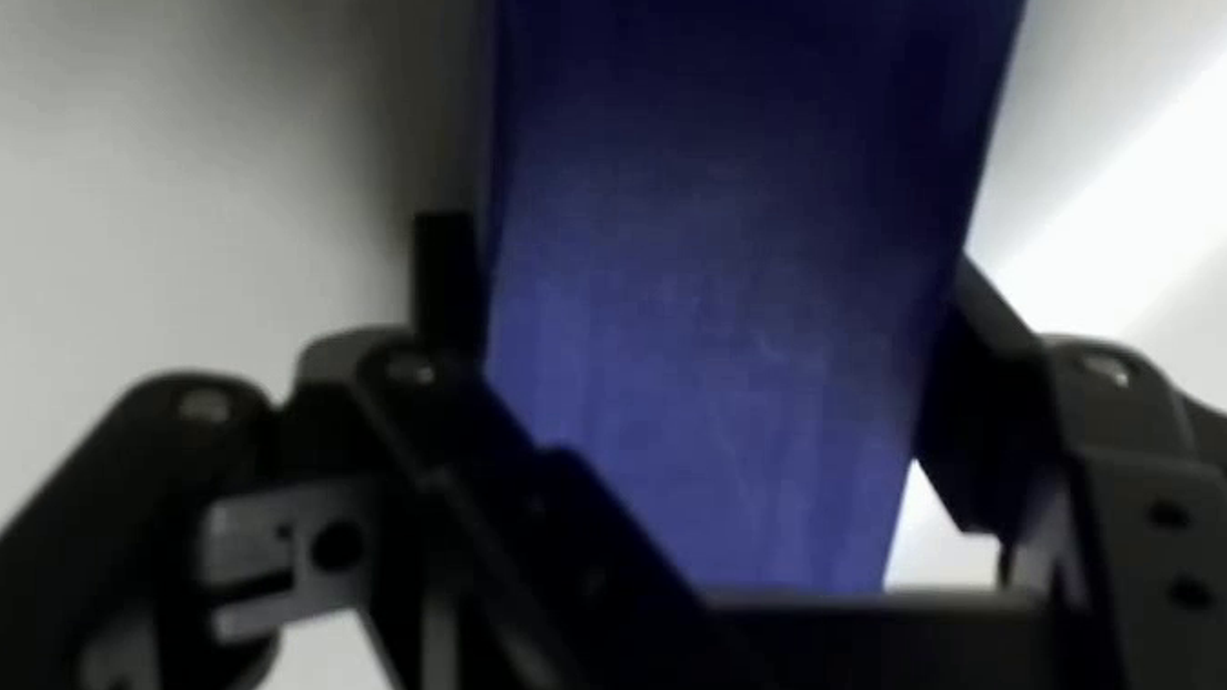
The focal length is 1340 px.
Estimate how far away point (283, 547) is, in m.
0.116
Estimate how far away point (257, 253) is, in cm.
18.1
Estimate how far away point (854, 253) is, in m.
0.140
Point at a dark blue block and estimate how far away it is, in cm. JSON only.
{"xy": [780, 35], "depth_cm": 13.1}
